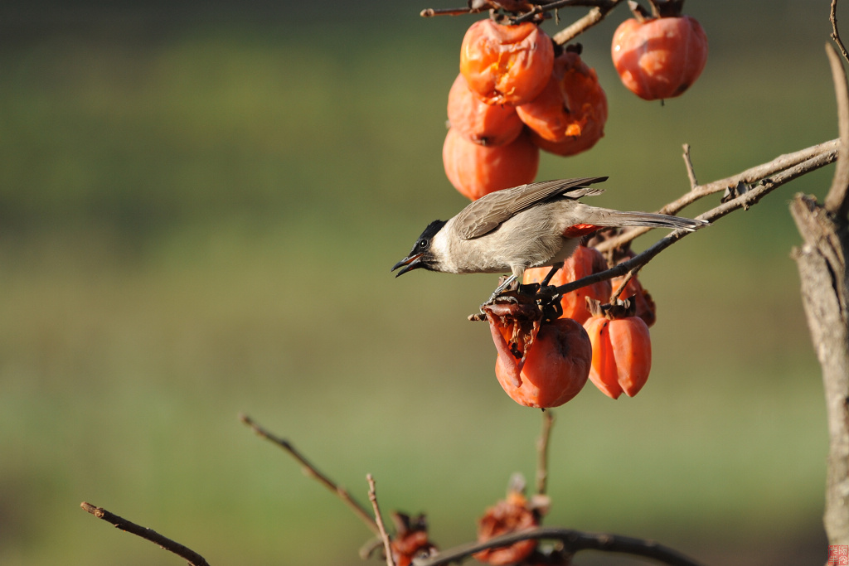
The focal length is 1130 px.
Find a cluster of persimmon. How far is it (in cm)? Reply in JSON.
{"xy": [573, 335], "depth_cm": 62.1}
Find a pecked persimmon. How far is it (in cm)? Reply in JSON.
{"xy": [567, 108], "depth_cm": 70.0}
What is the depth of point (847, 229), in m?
0.488
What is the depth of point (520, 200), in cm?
75.2
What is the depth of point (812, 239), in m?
0.489
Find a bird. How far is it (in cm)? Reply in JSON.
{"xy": [524, 230], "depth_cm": 73.8}
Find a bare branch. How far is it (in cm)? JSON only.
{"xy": [709, 215], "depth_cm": 58.9}
